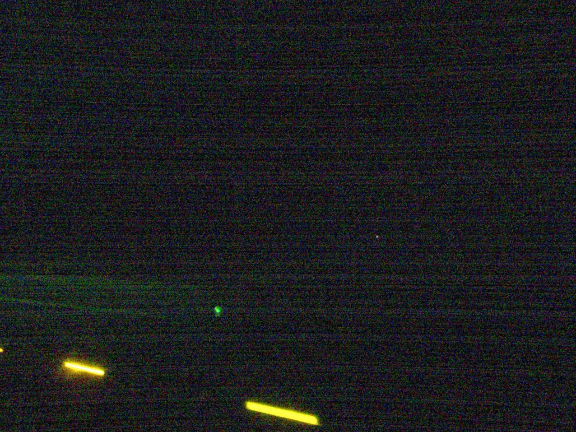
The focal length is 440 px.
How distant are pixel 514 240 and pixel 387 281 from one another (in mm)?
553

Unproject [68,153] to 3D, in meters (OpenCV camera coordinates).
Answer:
(-1.77, -0.48, 3.53)

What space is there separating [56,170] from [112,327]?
135 centimetres

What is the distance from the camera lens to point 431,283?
6.65ft

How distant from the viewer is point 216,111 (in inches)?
104

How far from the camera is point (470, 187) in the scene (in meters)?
1.87

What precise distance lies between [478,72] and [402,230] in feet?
2.57

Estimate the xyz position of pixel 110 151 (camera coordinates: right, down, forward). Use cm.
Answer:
(-126, -44, 312)

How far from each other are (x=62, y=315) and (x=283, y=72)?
2429 millimetres

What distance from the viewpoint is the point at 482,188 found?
1.95 metres

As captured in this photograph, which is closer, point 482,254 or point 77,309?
point 482,254

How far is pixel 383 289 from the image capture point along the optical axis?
6.86 feet

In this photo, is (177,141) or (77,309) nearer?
(177,141)

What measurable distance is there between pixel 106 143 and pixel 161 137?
454 mm

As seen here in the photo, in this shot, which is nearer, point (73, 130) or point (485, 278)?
point (485, 278)

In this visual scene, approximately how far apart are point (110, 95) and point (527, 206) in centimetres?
268

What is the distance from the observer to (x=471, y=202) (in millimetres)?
1878

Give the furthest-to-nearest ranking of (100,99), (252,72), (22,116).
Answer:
(22,116)
(100,99)
(252,72)

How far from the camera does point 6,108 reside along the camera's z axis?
150 inches

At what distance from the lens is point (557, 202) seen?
1794mm

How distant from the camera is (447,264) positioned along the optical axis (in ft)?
6.60

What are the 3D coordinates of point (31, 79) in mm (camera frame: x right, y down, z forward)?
(-2127, -1090, 3645)

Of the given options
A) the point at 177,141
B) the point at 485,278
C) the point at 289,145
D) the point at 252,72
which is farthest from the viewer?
the point at 177,141
